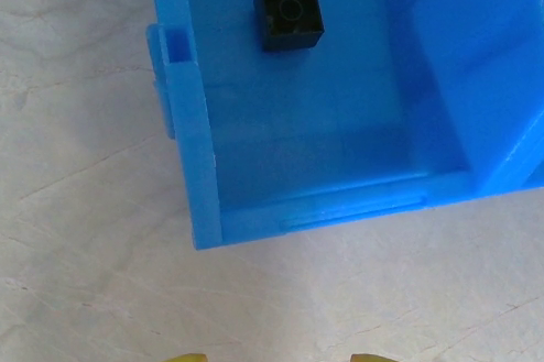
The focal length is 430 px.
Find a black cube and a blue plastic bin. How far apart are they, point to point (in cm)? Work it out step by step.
Black cube: pixel (287, 10), depth ≈ 23.8 cm
Blue plastic bin: pixel (452, 67), depth ≈ 22.1 cm
Gap across the image ≈ 9.2 cm
Depth gap = 23.8 - 22.1 = 1.7 cm
Total distance = √(gap across the image² + depth gap²) = √(9.2² + 1.7²) = 9.4 cm
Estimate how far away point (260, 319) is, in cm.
24.7
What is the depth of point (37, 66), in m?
0.230
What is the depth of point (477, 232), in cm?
27.8
